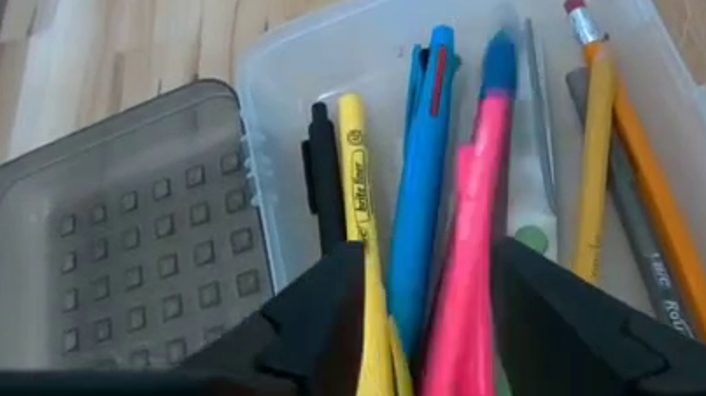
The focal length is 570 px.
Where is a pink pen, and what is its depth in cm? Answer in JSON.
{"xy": [466, 288], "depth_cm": 16.4}
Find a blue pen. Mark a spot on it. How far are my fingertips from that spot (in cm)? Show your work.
Where the fingertips would meet: at (431, 268), depth ≈ 11.0 cm
Blue pen: at (423, 181), depth ≈ 18.3 cm
Ahead = object depth − fingertip depth = 18.3 − 11.0 = 7.3 cm
Right of the fingertips ≈ 0.4 cm
Down from the fingertips ≈ -1.5 cm
Total distance = √(ahead² + right² + down²) = √(7.3² + 0.4² + (-1.5)²) = 7.5 cm
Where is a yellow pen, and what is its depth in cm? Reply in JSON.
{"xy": [360, 223], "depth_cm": 18.3}
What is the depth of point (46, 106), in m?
0.287
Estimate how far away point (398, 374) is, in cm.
16.2
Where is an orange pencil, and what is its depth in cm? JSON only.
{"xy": [661, 195], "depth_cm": 16.2}
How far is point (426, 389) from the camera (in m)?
0.164
